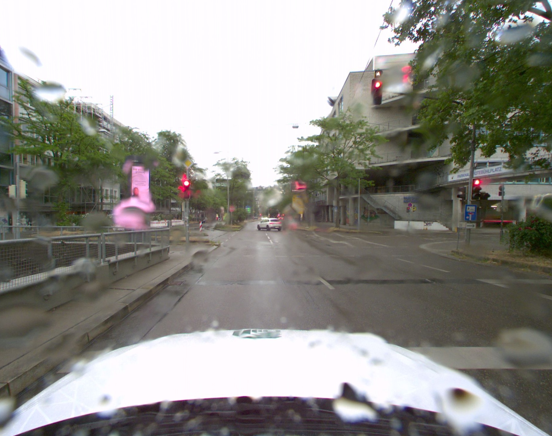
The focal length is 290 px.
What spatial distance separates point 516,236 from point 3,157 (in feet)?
122

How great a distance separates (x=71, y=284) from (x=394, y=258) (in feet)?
34.9

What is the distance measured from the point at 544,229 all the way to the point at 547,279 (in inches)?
151

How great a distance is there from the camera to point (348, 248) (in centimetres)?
1587

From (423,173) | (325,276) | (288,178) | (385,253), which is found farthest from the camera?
(288,178)

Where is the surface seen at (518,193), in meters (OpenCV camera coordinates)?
(27.03, -2.73, 35.29)

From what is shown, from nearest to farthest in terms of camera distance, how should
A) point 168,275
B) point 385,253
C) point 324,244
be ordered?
1. point 168,275
2. point 385,253
3. point 324,244

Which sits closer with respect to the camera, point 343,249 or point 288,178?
point 343,249

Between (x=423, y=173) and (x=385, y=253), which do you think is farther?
(x=423, y=173)

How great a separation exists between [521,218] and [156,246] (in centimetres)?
1274

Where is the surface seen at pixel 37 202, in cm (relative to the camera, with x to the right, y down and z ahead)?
(-2656, -170, 3043)

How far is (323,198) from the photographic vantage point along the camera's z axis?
7348cm

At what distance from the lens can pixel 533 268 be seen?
9.25 meters

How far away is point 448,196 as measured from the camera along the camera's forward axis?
125 feet

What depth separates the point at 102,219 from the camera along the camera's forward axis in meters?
33.2

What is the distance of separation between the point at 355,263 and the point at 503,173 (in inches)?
835

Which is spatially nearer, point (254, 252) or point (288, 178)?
point (254, 252)

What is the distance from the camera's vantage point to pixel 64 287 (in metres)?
4.65

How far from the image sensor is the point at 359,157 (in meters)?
39.5

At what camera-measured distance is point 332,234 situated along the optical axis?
30.5m

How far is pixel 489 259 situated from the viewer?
1088 cm

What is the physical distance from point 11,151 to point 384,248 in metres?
30.3

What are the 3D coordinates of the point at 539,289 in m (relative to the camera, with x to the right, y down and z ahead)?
(5.56, 1.50, 6.71)
